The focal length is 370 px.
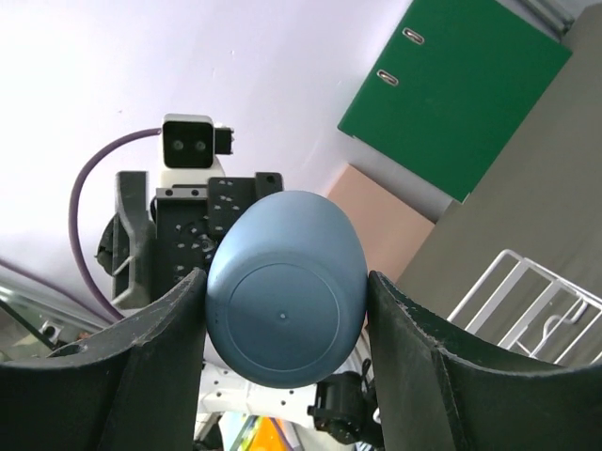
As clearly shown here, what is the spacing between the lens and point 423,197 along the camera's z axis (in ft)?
2.63

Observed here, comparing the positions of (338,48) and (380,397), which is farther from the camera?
(338,48)

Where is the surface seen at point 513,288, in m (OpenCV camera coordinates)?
(0.301, 0.086, 0.519)

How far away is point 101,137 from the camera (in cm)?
71.1

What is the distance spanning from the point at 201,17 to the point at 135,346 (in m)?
0.73

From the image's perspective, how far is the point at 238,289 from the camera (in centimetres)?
12.0

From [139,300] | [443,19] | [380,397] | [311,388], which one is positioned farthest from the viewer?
[443,19]

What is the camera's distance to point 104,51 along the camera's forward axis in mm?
665

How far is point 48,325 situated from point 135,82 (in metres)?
0.53

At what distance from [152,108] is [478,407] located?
0.76 metres

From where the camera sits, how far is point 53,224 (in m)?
0.76

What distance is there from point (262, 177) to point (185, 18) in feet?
1.73

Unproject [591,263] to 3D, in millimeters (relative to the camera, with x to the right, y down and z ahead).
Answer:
(348, 42, 437)

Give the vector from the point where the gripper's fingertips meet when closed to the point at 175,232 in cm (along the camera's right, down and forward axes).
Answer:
(-9.1, -1.7, 12.8)

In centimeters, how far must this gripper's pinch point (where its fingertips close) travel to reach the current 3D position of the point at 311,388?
45.6

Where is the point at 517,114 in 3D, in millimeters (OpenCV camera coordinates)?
(395, -209, 664)

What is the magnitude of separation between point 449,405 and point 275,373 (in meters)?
0.07

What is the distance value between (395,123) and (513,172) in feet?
0.72

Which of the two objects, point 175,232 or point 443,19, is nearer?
point 175,232

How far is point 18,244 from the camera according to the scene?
76.4 centimetres

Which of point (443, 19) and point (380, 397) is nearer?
point (380, 397)

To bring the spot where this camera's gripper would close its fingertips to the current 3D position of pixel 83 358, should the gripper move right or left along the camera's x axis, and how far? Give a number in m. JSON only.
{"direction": "left", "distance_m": 0.036}

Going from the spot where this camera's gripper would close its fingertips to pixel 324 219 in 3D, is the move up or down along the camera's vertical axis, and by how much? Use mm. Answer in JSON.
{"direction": "up", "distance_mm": 24}

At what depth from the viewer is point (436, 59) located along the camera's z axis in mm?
642

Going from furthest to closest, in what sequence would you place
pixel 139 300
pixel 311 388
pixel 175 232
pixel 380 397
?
pixel 311 388
pixel 175 232
pixel 139 300
pixel 380 397

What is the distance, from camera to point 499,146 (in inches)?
26.79

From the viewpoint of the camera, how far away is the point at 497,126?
671 millimetres
